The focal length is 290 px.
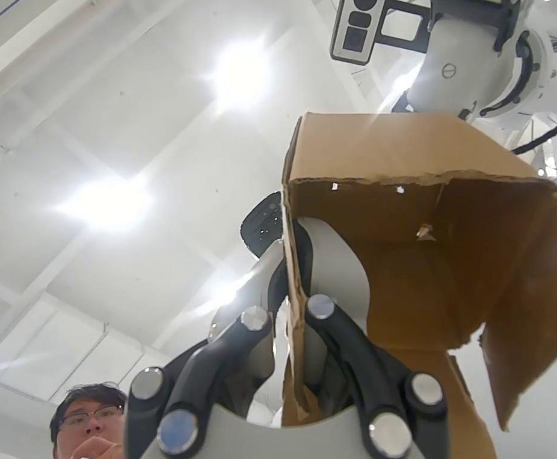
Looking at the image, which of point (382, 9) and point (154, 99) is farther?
point (154, 99)

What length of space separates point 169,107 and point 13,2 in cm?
184.5

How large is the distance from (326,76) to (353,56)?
13.991 ft

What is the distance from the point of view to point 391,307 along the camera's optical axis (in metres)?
0.18

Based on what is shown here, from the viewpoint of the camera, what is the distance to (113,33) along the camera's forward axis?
3.40 m

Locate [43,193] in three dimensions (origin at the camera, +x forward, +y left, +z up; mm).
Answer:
(3650, 3031, 464)

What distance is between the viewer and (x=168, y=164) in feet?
12.95

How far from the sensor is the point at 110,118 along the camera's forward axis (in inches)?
144.59

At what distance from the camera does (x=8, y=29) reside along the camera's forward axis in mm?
2767

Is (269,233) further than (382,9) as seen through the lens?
Yes

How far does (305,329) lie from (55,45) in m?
4.48

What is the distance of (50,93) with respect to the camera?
333.5cm

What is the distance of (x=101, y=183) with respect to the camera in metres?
3.85

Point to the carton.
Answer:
(397, 149)

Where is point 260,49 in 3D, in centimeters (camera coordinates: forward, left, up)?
(379.7, 19.5, 234.5)

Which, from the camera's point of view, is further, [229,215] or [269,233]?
[229,215]

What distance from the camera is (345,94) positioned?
4.08 metres

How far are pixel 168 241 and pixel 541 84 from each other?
4381 millimetres
